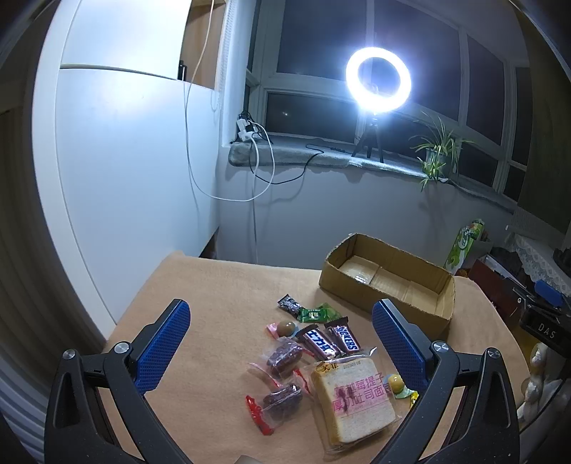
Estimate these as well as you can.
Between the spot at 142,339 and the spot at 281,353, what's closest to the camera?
spot at 142,339
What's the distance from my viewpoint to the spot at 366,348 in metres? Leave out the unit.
0.293
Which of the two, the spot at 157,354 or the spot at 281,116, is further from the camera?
spot at 281,116
